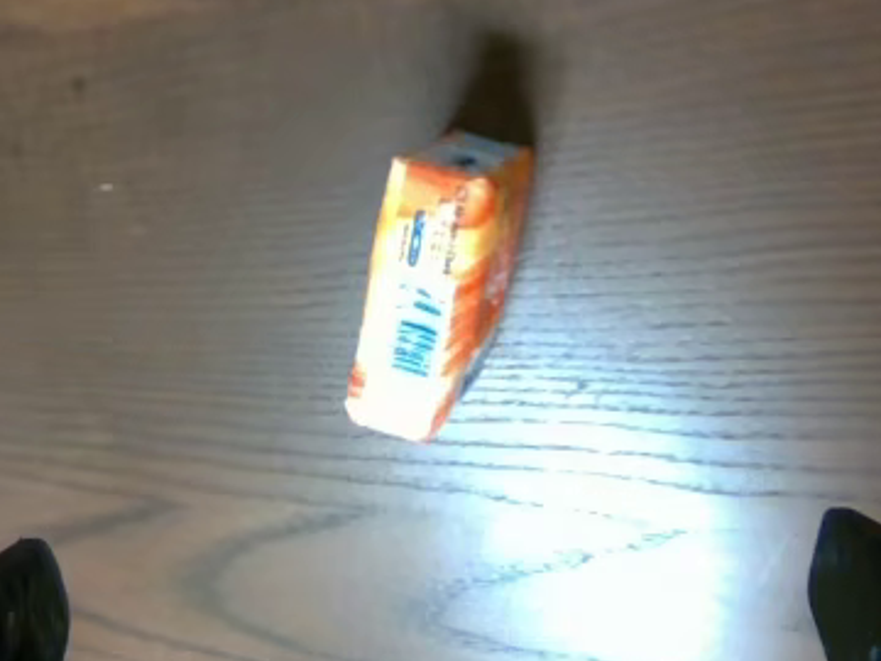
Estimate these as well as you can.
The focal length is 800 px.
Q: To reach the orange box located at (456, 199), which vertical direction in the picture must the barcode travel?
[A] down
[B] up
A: [B] up
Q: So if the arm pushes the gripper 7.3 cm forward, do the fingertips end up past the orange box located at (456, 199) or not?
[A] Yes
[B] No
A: [B] No
